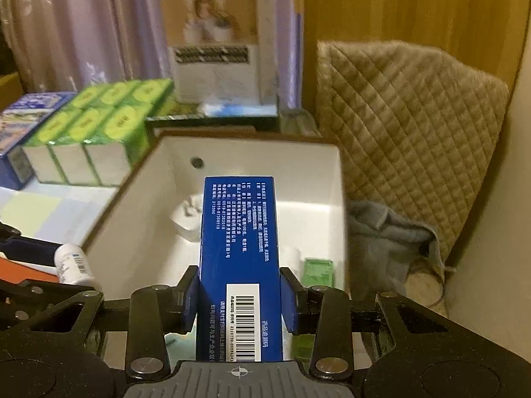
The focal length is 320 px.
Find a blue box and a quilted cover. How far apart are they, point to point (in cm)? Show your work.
Blue box: pixel (238, 300), depth ~ 12.3 cm
Quilted cover: pixel (414, 119), depth ~ 53.8 cm
Offset across the image ~ 39.8 cm
Depth offset = 53.8 - 12.3 = 41.5 cm
Total distance = sqrt(offset across the image**2 + depth offset**2) = sqrt(39.8**2 + 41.5**2) = 57.5 cm
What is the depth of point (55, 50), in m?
1.472
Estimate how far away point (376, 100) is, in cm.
53.5
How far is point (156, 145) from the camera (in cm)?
41.9
